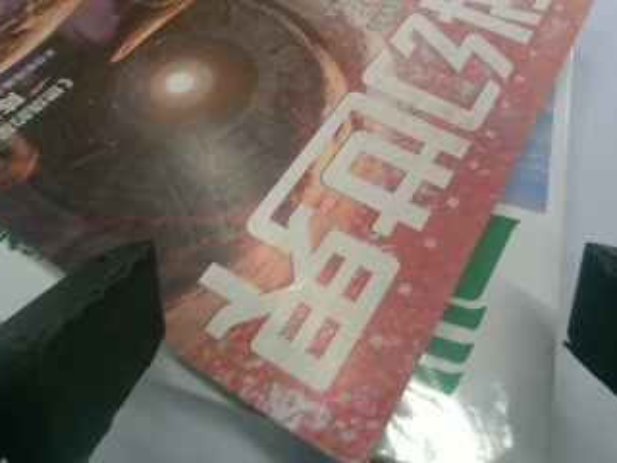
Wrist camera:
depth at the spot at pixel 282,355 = 0.097 m.
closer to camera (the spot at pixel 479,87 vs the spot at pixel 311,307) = The spot at pixel 311,307.
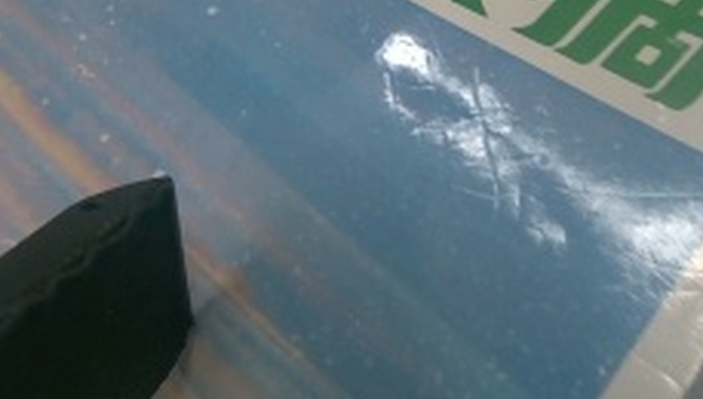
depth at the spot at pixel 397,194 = 0.097 m.
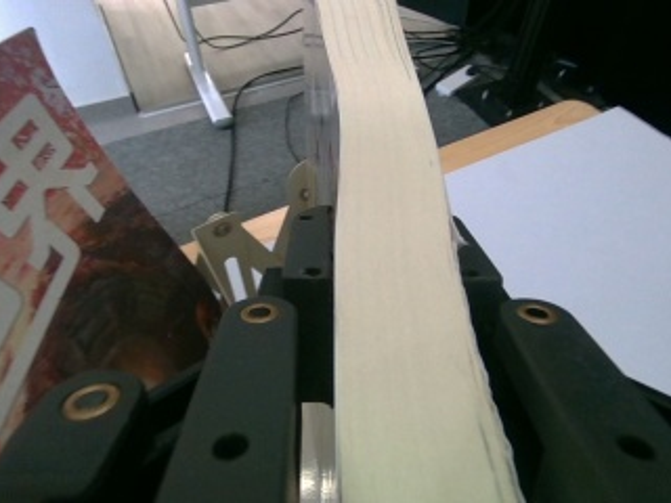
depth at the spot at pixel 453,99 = 1.683 m.
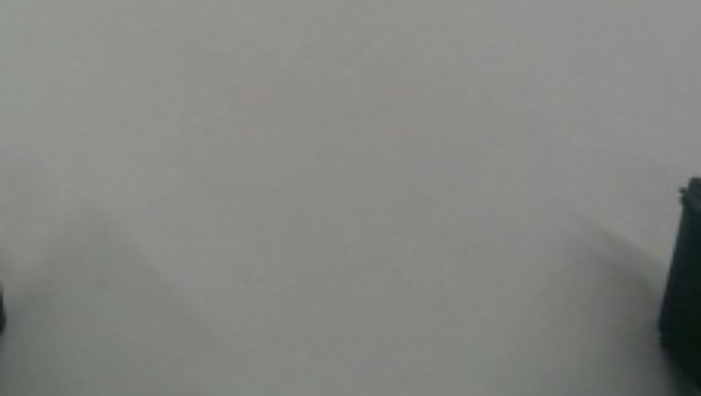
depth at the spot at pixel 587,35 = 0.122 m.
